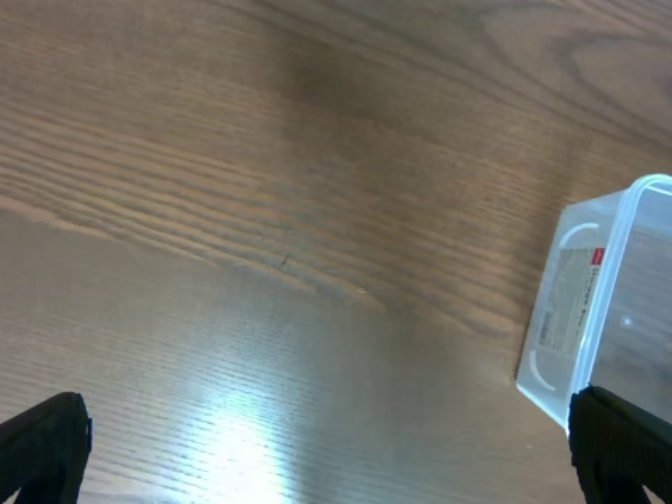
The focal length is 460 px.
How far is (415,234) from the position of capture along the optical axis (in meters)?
0.370

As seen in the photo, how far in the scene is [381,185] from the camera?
14.49 inches

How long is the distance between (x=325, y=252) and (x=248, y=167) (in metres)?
0.090

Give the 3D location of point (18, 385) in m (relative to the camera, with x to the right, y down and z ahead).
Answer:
(-0.239, 0.101, 0.344)

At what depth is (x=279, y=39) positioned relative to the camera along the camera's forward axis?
361mm

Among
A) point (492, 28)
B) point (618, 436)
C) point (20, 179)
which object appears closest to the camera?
point (618, 436)

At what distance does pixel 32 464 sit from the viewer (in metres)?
0.077

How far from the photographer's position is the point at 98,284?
1.145 feet

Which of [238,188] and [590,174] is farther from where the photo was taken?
[590,174]

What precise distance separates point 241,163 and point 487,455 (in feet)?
1.030

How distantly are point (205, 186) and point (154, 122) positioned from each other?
0.063 meters

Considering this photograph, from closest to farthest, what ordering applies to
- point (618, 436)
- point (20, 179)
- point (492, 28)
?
point (618, 436) < point (20, 179) < point (492, 28)

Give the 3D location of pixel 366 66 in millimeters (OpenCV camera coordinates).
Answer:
(25, -150, 367)

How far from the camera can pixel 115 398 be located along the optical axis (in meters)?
0.350

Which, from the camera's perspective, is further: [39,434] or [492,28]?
[492,28]

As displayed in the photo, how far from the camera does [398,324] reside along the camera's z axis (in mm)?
369

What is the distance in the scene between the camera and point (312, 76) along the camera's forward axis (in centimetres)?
36.4

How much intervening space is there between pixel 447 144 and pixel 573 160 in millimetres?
112

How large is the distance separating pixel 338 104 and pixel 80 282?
0.243 m

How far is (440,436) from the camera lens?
1.221 feet

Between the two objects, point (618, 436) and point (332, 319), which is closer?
point (618, 436)

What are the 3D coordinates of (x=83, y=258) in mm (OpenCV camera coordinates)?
(-192, 5, 348)

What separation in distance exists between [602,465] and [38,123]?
1.326 ft
